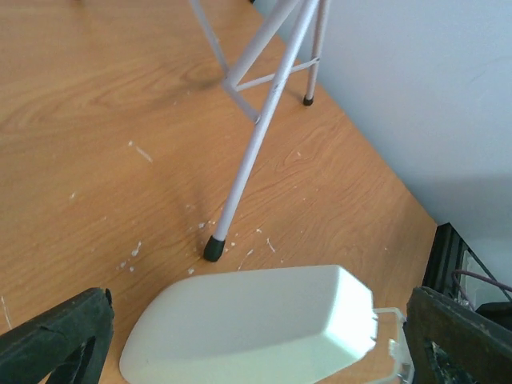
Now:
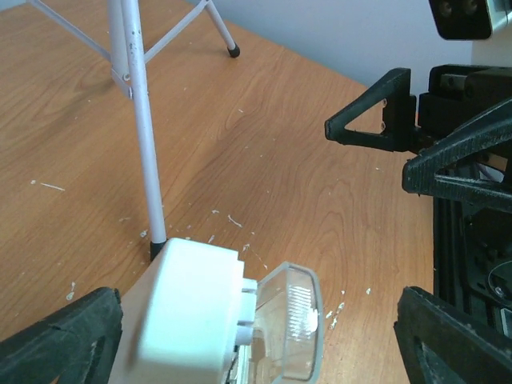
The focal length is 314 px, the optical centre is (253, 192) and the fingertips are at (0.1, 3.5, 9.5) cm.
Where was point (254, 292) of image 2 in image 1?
[376, 320]
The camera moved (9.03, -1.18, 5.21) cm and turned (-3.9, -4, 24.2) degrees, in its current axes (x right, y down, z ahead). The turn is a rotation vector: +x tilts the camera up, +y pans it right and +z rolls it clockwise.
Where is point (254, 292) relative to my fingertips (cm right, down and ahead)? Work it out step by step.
In image 1: (376, 320)
Lens distortion: small
With the camera's turn undone = (376, 320) rotated by (3.9, 4, -24.2) degrees = (437, 234)
Parallax in x = 437 - 254 = 183 px
Pixels from centre = 437 - 253 = 184 px
Depth = (focal length * move right - pixels from centre * move ahead) / parallax = (314 * 9.03 - 184 * 5.21) / 183 = (2835.42 - 958.64) / 183 = 1876.78 / 183 = 10.3 cm
Right of the camera = (x - centre x) * depth / focal length = (254 - 253) * 10.3 / 314 = 0.0 cm
Down from the camera = (y - centre y) * depth / focal length = (292 - 192) * 10.3 / 314 = 3.3 cm
Offset = (right, down, depth) - fingertips = (0.0, 3.3, 10.3) - (0.1, 3.5, 9.5) = (-0.1, -0.2, 0.8) cm
Between the fingers? maybe
